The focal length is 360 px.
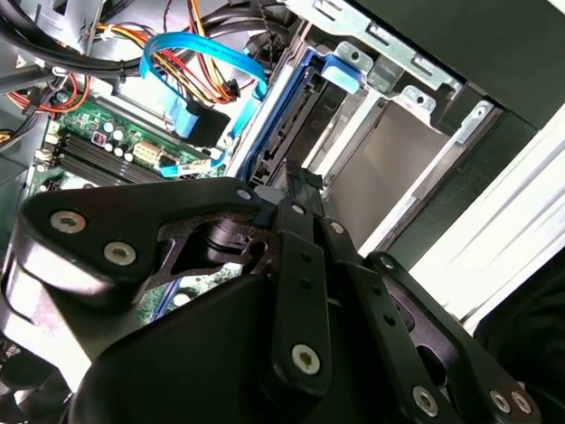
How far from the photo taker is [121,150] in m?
0.305

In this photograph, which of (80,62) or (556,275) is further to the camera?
(556,275)

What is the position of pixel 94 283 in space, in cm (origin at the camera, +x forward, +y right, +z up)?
(6.5, -3.5, -1.3)

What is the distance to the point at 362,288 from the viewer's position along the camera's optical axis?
0.305ft

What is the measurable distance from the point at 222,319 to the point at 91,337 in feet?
0.079

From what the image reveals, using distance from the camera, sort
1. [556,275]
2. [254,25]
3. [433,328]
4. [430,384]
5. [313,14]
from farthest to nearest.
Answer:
[556,275]
[254,25]
[313,14]
[433,328]
[430,384]

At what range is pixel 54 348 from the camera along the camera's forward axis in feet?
0.228

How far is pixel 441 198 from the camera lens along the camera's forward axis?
6.53 inches

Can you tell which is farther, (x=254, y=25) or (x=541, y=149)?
(x=541, y=149)

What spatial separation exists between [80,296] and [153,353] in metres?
0.020

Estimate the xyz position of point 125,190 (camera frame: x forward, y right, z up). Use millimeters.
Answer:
(87, -39, 5)

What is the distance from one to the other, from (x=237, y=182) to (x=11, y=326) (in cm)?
6.9

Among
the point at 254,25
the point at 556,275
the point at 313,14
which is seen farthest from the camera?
the point at 556,275

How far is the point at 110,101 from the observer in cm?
30.2

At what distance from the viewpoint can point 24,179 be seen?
0.338 meters

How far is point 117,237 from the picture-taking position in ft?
0.240

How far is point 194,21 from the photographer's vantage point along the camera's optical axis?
0.218m

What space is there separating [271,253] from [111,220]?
41 mm

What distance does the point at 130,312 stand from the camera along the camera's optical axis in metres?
0.073

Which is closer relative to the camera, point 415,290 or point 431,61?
point 415,290

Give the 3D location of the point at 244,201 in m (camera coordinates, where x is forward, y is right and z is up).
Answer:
(0.109, -0.012, 0.003)

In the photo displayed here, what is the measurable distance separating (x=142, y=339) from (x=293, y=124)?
12.9 centimetres

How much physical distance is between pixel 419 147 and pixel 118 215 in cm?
17.8
